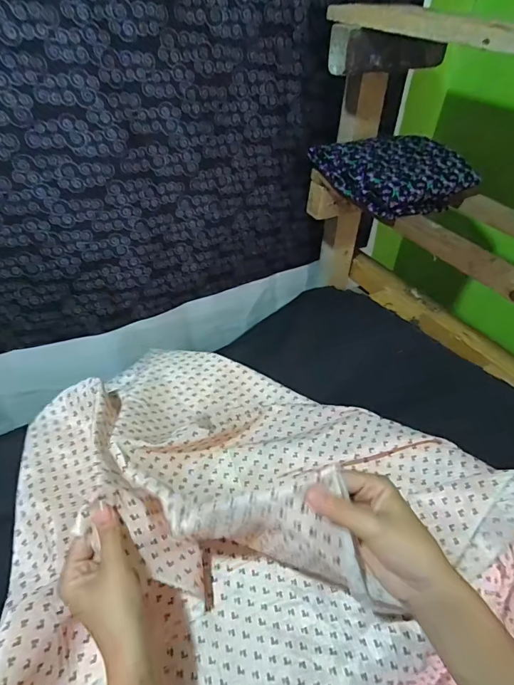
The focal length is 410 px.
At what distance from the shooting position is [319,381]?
3.166 ft

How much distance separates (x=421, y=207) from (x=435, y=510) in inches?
16.10

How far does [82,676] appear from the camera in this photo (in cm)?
36.5

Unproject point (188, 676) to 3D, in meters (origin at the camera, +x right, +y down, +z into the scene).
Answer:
(-0.062, 0.300, 0.370)

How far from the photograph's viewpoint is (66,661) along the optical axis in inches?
14.39

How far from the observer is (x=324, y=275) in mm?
878

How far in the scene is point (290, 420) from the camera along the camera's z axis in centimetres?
56.2

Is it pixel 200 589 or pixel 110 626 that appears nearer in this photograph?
pixel 110 626

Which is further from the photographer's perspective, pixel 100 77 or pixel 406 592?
pixel 100 77

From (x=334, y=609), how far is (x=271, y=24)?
29.18 inches

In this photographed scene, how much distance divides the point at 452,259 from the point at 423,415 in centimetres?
41.0

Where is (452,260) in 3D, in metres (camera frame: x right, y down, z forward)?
(0.247, -0.103, 0.522)

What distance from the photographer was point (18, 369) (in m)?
0.790

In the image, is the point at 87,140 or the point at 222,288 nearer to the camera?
the point at 87,140

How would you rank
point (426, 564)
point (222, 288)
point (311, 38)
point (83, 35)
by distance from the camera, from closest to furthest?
point (426, 564), point (83, 35), point (311, 38), point (222, 288)

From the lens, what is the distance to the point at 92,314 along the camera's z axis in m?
0.703

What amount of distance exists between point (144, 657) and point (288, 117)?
28.88 inches

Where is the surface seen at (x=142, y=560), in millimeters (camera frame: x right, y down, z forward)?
(-104, 197, 373)

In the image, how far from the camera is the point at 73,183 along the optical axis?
1.886ft

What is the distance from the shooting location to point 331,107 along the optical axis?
75.7 centimetres

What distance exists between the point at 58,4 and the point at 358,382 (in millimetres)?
790

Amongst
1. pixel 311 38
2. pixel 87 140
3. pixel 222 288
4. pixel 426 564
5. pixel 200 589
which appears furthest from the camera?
pixel 222 288

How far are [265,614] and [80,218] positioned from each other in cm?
56.3
